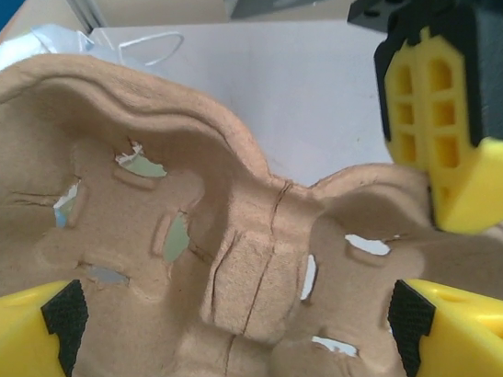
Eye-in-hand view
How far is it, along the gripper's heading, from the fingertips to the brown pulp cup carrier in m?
0.010 m
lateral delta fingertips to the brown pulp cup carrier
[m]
0.005 m left
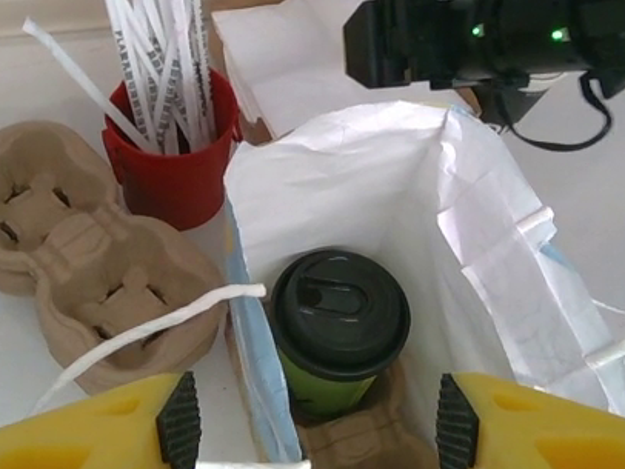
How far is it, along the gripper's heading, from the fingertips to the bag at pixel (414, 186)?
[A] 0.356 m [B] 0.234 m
[B] 0.234 m
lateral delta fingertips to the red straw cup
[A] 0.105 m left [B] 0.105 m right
[A] 0.105 m left
